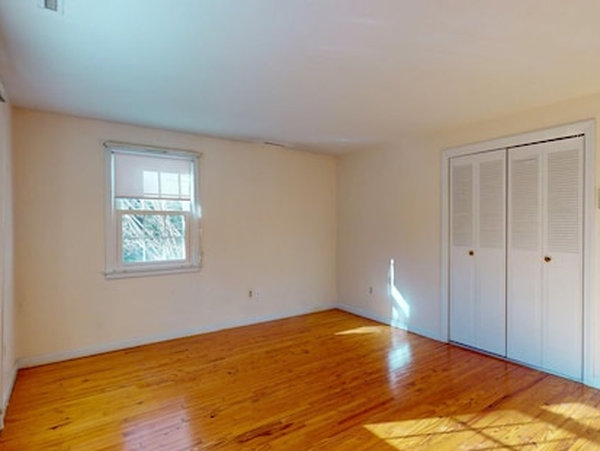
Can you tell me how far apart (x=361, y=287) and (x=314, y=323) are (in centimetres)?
88

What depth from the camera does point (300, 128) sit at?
162 inches

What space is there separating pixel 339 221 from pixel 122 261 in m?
3.01

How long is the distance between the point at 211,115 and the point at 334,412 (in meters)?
2.81

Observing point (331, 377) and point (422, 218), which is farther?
point (422, 218)

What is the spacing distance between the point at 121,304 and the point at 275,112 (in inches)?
101

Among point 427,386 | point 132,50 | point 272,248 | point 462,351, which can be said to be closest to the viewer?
point 132,50

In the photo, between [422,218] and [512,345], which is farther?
[422,218]

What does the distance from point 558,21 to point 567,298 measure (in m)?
2.27

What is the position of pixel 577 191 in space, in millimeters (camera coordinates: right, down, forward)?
(2293, -282, 2968)

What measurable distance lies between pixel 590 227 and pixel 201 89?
3.29 metres

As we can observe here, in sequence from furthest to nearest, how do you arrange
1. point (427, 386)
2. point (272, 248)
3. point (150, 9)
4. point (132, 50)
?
point (272, 248), point (427, 386), point (132, 50), point (150, 9)

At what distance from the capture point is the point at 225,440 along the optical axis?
7.62ft

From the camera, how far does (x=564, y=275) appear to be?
308 centimetres

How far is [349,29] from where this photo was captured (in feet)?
6.58

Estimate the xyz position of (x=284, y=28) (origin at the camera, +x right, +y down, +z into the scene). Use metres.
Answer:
(-0.08, -1.05, 2.01)

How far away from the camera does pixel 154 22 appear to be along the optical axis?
2.00 m

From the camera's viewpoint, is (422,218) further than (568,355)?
Yes

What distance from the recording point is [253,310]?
4.95m

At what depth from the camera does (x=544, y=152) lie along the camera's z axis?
10.4 feet

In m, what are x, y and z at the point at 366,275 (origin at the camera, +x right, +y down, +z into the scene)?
(0.95, 0.70, 5.17)

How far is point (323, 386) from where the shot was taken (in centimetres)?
303

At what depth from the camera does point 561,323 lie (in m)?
3.10
